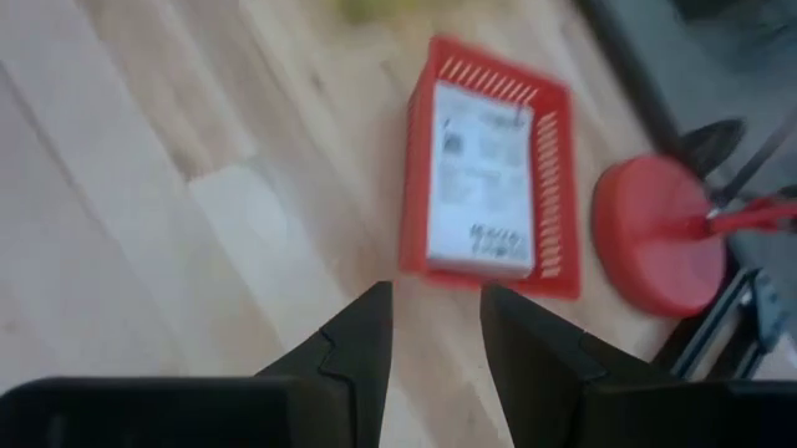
Prompt: How far left/right must the TCP travel to sit in line with the red basket at [461, 66] (cm)?
Response: right: 3

Prompt: How much farther forward along the gripper's axis is the red basket at [461, 66] than the fingertips (cm)? Number only.
Response: 19

Prompt: Say whether I should move up or down, in my camera's view, to point at the red basket at [461, 66].
Response: up

